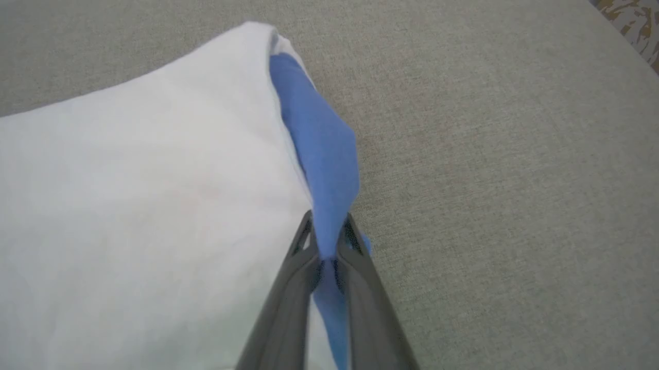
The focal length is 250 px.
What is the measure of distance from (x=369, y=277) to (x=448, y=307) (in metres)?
0.079

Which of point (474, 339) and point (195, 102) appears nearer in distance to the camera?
point (474, 339)

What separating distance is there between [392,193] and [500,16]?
0.186m

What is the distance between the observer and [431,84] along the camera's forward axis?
166 mm

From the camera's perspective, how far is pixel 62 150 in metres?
0.142

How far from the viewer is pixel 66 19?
203mm

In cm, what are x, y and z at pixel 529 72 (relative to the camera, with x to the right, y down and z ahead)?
(14.1, -7.9, 17.2)

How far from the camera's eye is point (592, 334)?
0.117 m

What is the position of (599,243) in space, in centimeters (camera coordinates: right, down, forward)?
(14.9, 3.3, 13.2)

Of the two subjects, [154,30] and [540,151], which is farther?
[154,30]

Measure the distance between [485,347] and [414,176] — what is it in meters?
0.089

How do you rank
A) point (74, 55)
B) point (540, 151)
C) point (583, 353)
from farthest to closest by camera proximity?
point (74, 55)
point (540, 151)
point (583, 353)

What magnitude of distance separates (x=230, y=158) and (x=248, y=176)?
0.016 meters

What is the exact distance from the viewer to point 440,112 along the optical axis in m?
0.158

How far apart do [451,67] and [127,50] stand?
23.4 cm

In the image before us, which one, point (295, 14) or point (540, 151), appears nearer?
point (540, 151)

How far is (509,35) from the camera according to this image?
0.188 m

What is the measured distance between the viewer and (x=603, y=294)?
4.84 inches

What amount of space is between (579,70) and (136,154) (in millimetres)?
300

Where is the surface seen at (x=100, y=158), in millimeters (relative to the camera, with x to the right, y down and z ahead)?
(-131, -15, 141)

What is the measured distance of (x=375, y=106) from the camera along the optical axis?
0.519 ft

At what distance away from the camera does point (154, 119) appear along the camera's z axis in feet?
0.492

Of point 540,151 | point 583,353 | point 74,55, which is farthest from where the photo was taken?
point 74,55
